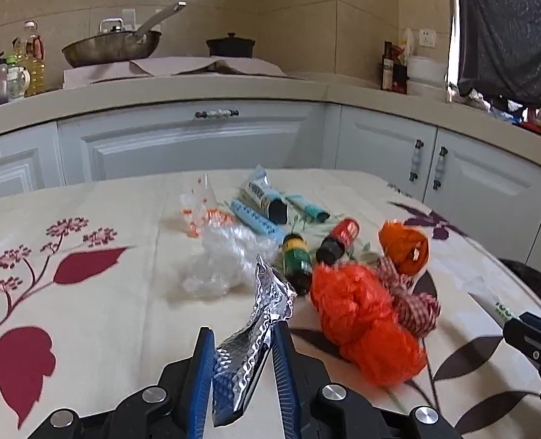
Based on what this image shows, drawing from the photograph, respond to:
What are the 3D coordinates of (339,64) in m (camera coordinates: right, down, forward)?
(0.265, -0.588, 1.037)

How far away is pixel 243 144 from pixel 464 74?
3.484ft

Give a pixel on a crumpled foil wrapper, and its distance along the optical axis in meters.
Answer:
[261,323], 0.126 meters

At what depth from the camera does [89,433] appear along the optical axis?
5.3cm

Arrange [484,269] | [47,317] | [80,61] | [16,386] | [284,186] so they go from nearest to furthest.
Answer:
[16,386]
[47,317]
[484,269]
[284,186]
[80,61]

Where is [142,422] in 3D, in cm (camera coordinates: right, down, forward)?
(-2.9, 4.7, 5.6)

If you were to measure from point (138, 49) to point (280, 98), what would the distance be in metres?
0.439

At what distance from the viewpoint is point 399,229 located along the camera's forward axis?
0.870ft

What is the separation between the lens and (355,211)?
39.3cm

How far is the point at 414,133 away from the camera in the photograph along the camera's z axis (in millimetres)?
759

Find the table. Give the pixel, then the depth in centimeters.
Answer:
(87, 234), 30.0 centimeters

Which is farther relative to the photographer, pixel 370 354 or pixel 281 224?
pixel 281 224

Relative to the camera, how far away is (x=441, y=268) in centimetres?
28.0

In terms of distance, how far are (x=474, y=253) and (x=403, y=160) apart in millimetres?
550

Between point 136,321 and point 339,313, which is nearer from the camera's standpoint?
point 339,313

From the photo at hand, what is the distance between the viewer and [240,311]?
207mm

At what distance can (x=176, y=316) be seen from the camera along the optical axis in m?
0.197

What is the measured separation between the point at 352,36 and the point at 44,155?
1102 millimetres

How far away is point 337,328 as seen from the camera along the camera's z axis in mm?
161
